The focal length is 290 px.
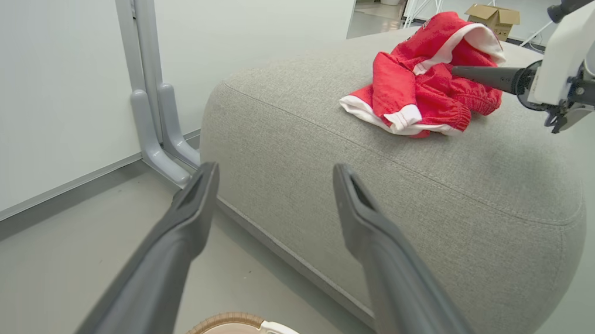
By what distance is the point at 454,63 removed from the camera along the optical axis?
15.74 inches

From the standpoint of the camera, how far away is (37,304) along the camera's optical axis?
0.431 meters

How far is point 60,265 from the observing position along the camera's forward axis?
0.489 m

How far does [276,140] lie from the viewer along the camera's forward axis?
16.00 inches

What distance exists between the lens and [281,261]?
581 millimetres

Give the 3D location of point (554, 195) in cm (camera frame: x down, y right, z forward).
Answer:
(2.9, 26.5, 31.4)

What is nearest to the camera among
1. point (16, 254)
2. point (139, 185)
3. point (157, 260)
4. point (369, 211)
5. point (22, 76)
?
point (157, 260)

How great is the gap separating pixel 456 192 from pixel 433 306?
0.286m

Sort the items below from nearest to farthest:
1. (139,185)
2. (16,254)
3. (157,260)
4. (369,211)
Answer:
(157,260), (369,211), (16,254), (139,185)

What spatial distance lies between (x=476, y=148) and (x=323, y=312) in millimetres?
364

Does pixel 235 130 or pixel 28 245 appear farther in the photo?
pixel 28 245

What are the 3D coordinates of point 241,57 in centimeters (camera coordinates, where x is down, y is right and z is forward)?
(-32.4, -16.2, 82.4)

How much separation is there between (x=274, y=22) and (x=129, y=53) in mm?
484

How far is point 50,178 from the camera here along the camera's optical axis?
0.520 m

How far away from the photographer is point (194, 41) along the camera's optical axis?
66.7 cm

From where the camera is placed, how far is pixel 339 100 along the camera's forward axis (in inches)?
15.24

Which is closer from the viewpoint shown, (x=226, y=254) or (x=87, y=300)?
(x=87, y=300)

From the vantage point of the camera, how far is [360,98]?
14.91 inches

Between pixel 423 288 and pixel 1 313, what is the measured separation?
0.648 metres

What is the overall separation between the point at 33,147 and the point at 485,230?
0.703 meters

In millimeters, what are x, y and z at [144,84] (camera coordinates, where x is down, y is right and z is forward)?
(-188, -344, 610)

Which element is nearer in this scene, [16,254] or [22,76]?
[22,76]

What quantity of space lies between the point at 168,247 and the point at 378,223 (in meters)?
0.057
